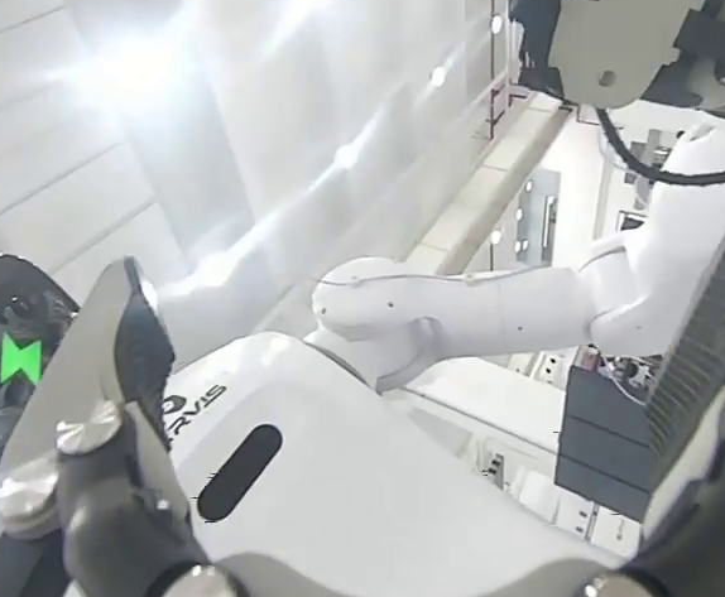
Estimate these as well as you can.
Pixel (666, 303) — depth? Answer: Roughly 47 centimetres
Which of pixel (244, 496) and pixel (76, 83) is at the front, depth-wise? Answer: Pixel (244, 496)
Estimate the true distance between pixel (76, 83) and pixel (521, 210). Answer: Roughly 527 centimetres
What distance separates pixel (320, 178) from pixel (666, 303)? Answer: Roughly 599 centimetres
